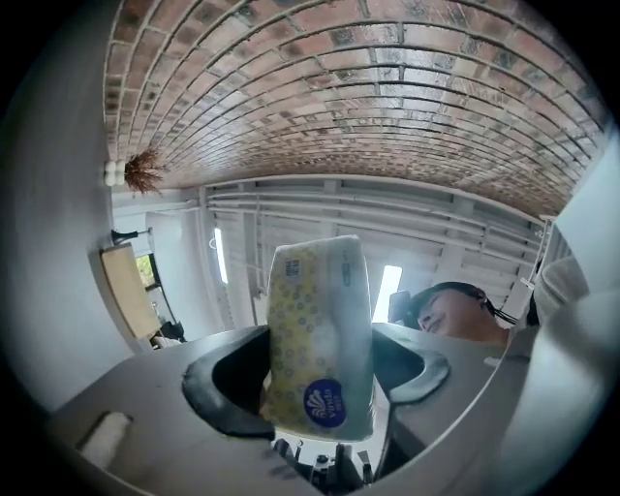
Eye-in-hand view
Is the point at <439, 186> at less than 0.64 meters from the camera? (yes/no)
No.

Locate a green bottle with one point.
This photo doesn't show any green bottle.

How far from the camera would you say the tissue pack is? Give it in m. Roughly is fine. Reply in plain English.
The tissue pack sits about 0.1 meters away.

